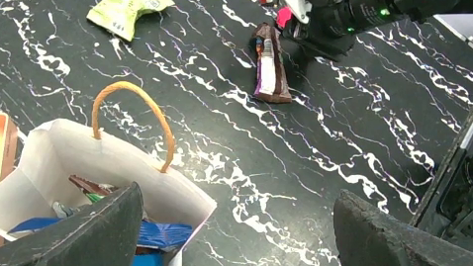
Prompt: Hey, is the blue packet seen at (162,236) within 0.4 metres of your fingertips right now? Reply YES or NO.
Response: YES

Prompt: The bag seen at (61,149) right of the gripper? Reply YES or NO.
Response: NO

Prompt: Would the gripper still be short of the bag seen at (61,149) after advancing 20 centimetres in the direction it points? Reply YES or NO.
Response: NO

